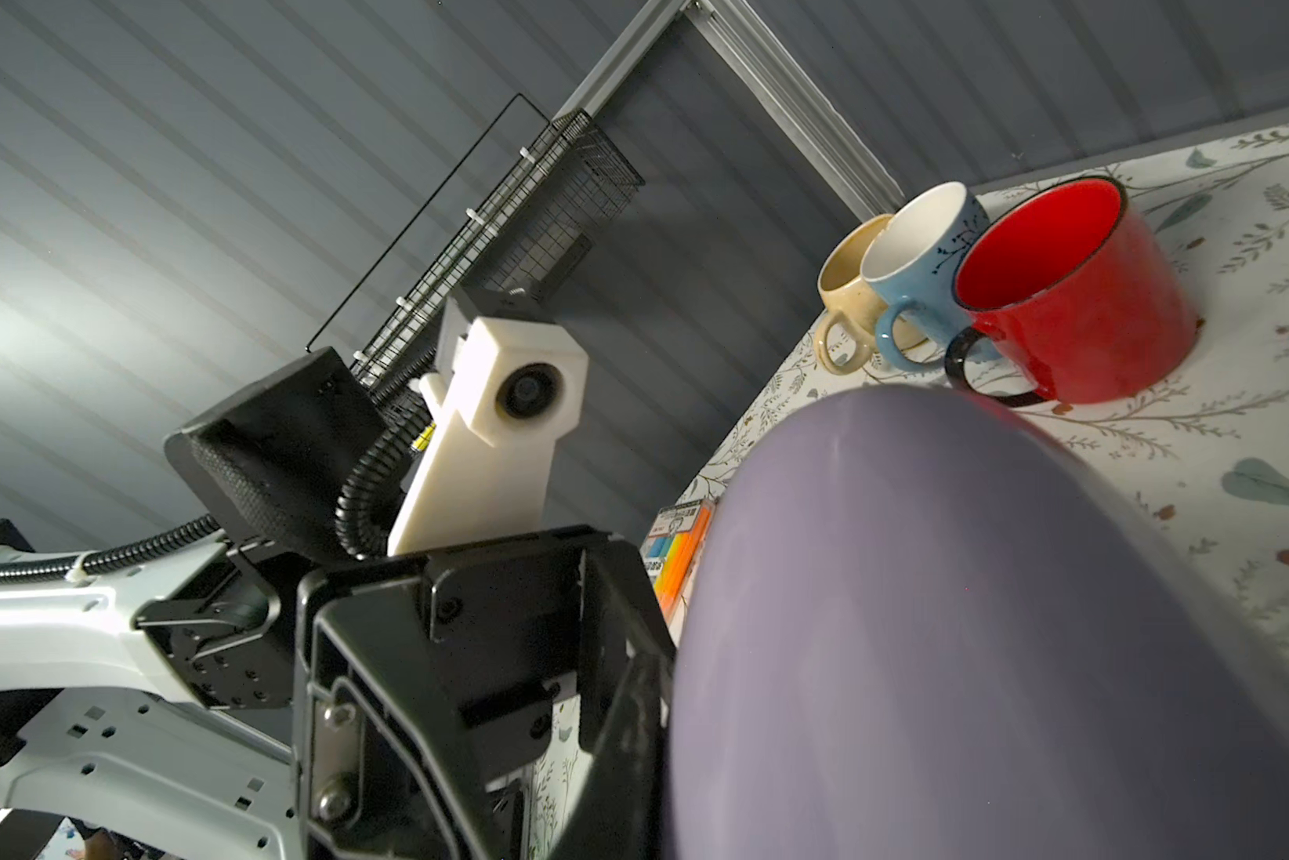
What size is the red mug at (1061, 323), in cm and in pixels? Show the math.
Real size ≈ 11.4 cm
Endpoints: (1001, 217), (1104, 400)
Apparent size = √((1104 − 1001)² + (400 − 217)²) = 210 px
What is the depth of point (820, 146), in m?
0.697
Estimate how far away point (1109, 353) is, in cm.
26.9
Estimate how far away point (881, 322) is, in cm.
35.1
